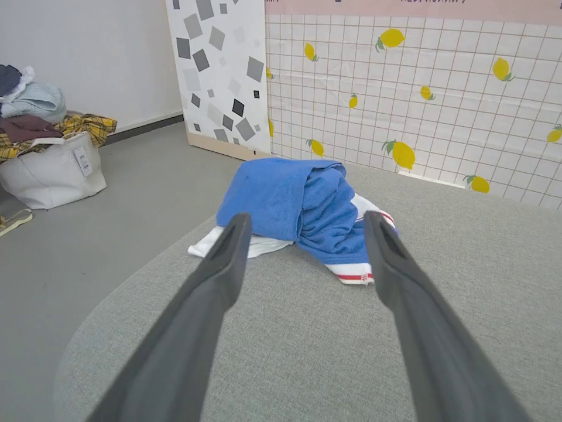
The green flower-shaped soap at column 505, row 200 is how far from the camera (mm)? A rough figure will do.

No green flower-shaped soap visible

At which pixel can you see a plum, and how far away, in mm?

Plum not visible

